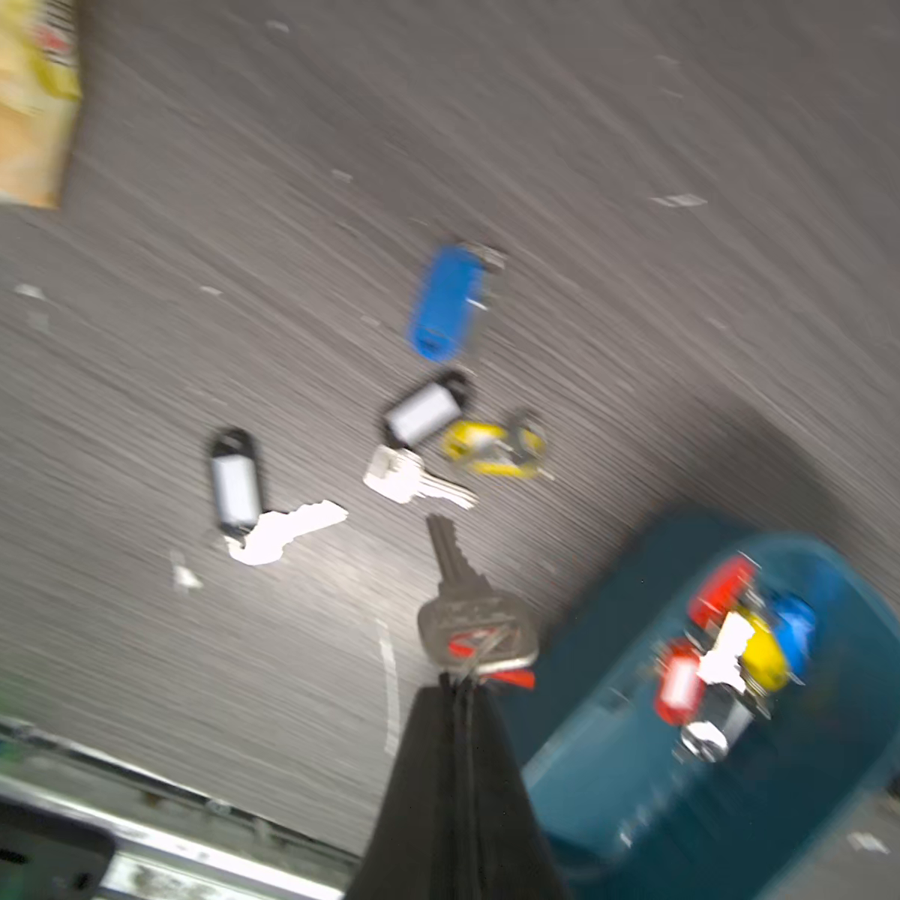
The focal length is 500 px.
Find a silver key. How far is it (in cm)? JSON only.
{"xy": [398, 479], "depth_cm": 24.7}
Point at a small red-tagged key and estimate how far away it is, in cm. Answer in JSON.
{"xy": [679, 695], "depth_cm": 29.7}
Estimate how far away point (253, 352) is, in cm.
22.5
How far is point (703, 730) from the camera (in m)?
0.308
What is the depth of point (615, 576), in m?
0.266
